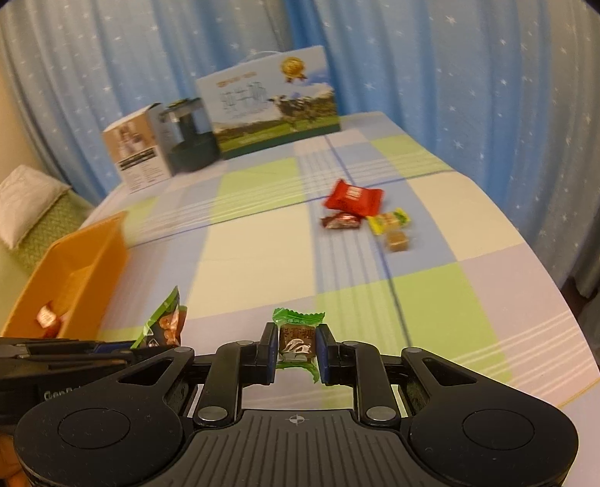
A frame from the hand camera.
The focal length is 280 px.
Find the depth of the milk carton box at (270, 100).
Answer:
approx. 55.8 centimetres
Would you say the brown candy at (397, 240) is behind the dark green appliance at (190, 138), depth-wise, from the camera's view? Yes or no?
Answer:
no
How far is the yellow candy at (388, 221) from where the picture was taken?
Answer:
approx. 32.0 centimetres
How far from the camera would you say the dark red candy at (341, 221) is?
Answer:
approx. 33.8 centimetres
Estimate, in the real 3D scene, the distance from the yellow candy at (388, 221) to the dark red candy at (341, 221).
Answer:
approx. 5.4 centimetres
Is the distance from the camera to the spot at (411, 171) greater than the distance to the green-wrapped candy at (297, 340)? Yes or no?
Answer:
yes
Identify the one closer to the camera: the white box at (138, 150) or the red packet at (353, 198).
Answer:
the red packet
Check if the spot at (215, 184) is closer to camera than the spot at (463, 337). Yes or no?
Answer:
no
